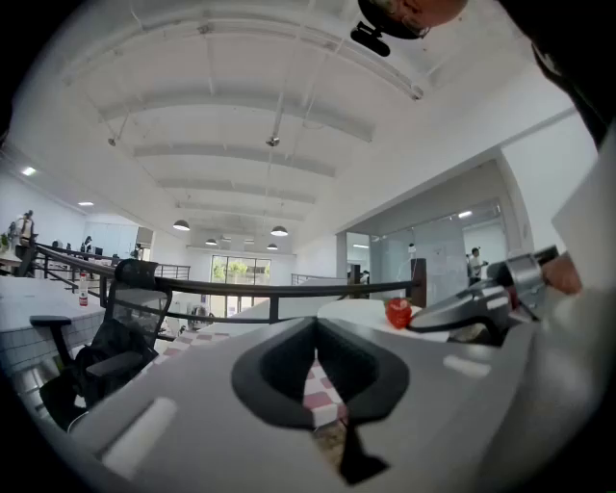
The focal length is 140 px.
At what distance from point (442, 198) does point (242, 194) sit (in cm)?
531.0

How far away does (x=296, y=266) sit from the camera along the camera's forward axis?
6.036m

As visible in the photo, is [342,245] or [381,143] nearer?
[381,143]

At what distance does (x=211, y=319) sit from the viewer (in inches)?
29.65

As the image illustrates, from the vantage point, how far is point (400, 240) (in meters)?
3.927

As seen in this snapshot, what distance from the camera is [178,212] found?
4.425m

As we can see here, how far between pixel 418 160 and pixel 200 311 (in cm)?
763.9

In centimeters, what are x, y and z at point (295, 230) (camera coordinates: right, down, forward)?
(-61.9, -70.8, 624.1)

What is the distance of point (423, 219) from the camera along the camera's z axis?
10.424ft

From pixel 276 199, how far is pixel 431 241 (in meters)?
4.616

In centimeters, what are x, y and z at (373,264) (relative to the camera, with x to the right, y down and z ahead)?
(205.6, 56.4, 445.5)

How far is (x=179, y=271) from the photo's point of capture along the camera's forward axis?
185.82 inches

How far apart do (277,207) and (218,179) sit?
2.141m

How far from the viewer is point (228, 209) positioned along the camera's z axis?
187.26 inches

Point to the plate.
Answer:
(361,310)

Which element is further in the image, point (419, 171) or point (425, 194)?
point (425, 194)

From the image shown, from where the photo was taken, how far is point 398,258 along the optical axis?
155.39 inches

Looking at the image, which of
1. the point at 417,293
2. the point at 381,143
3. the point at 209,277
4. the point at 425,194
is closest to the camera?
the point at 417,293
